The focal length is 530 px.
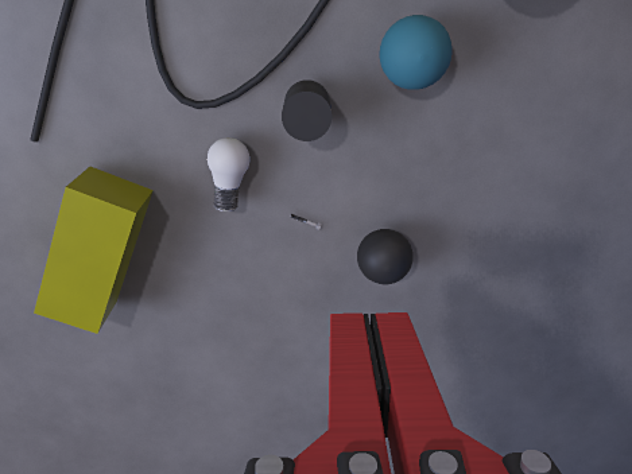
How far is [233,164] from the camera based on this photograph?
1.112ft

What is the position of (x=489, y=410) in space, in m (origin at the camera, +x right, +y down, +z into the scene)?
(0.153, 0.152, 0.470)

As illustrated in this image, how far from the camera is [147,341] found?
434 millimetres

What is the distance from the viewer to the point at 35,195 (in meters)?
0.38

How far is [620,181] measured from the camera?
1.229 ft

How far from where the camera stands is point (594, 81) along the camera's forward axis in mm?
344

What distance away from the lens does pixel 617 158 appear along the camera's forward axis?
36.7 centimetres

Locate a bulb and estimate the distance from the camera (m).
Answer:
[228, 171], 0.341 m

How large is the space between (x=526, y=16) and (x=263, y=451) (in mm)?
413

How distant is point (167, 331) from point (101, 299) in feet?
0.25

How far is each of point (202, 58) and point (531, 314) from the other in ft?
1.03

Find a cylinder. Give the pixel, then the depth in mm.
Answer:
(306, 111), 312 mm

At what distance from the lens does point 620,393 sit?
18.21 inches

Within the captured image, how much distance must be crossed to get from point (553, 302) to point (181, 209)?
0.973 feet

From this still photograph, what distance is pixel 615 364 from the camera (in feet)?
1.47

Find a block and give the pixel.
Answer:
(92, 248)

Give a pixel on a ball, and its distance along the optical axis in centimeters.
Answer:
(415, 51), 29.4 centimeters

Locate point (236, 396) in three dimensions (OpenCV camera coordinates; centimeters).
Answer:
(-6.9, 13.8, 46.1)

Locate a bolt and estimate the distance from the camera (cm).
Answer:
(306, 221), 38.3 cm
